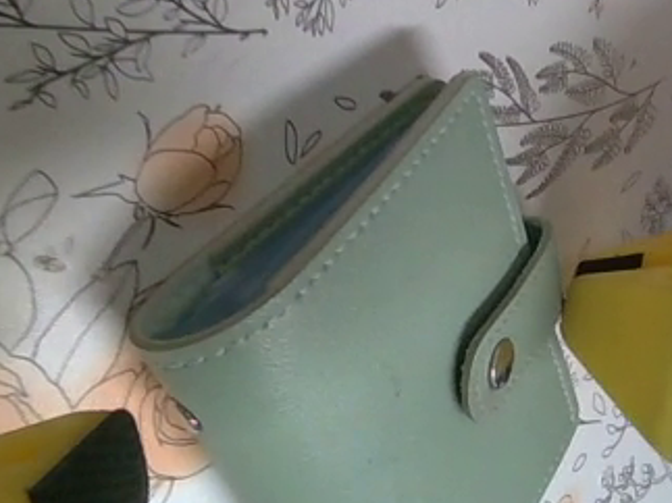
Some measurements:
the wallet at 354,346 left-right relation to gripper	left
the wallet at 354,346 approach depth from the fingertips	3 cm
